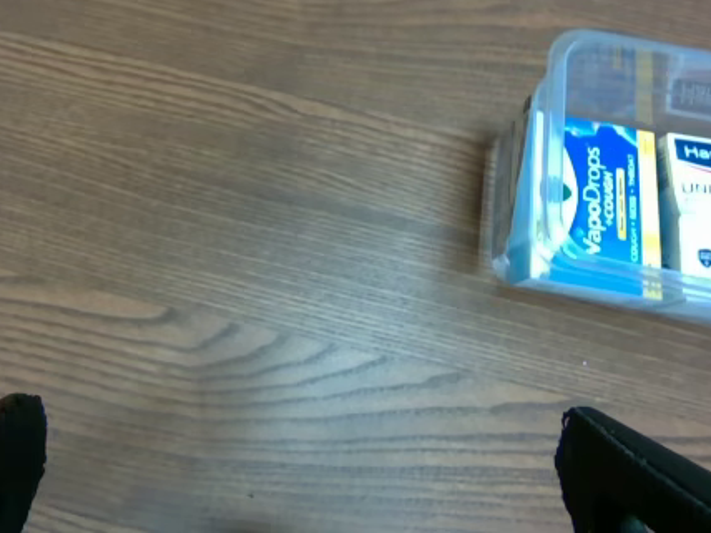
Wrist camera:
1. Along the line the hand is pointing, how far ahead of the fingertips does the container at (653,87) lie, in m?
0.253 m
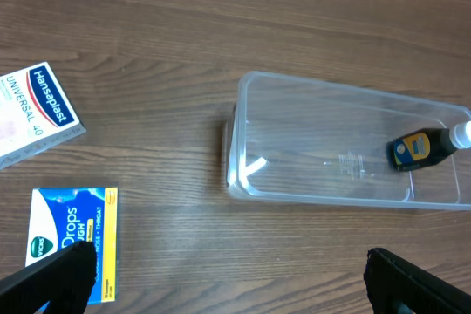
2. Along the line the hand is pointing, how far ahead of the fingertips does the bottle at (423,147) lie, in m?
0.271 m
